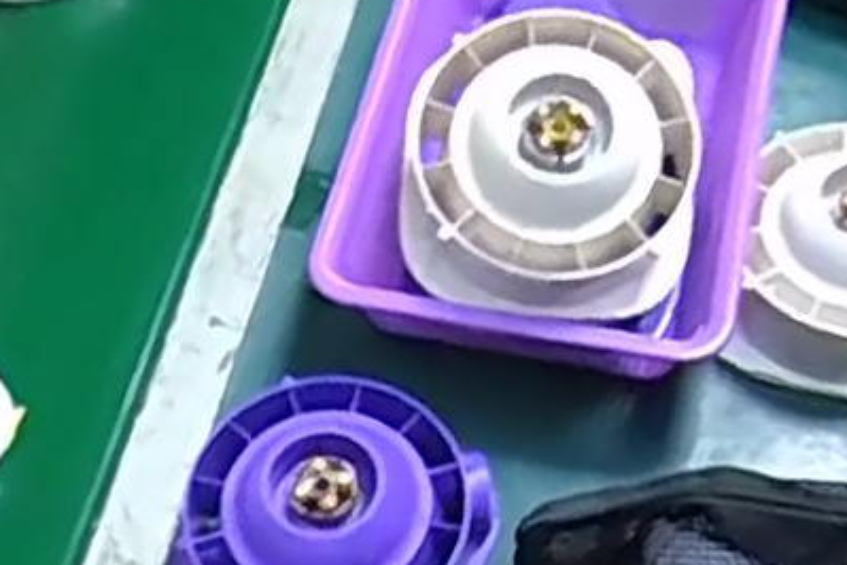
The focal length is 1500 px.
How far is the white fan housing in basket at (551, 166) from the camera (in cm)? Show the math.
Edges: (549, 6), (549, 318)
Real size ~ 14.5 cm
Size in the image = 318 - 6 = 312 px
Depth = focal length * real size / size in the image = 1500 * 14.5 / 312 = 69.7 cm
